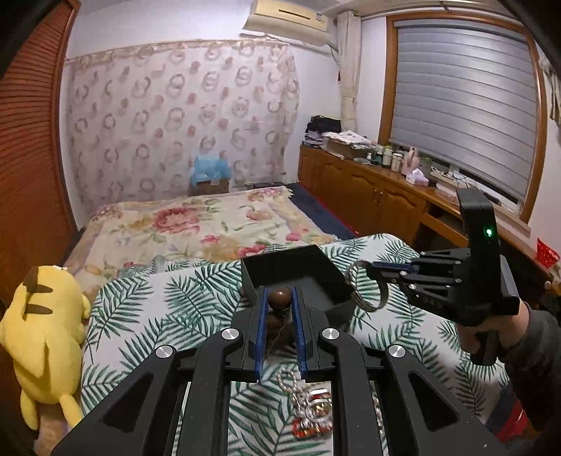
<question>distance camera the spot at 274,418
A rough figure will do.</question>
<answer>The camera is 0.17 m from the spot at 274,418.</answer>
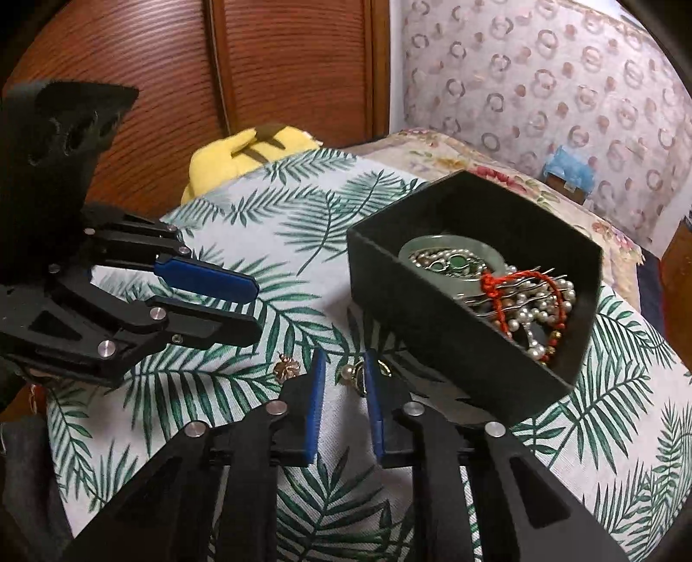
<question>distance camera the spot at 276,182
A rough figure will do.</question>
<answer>The camera is 0.30 m from the spot at 276,182.</answer>
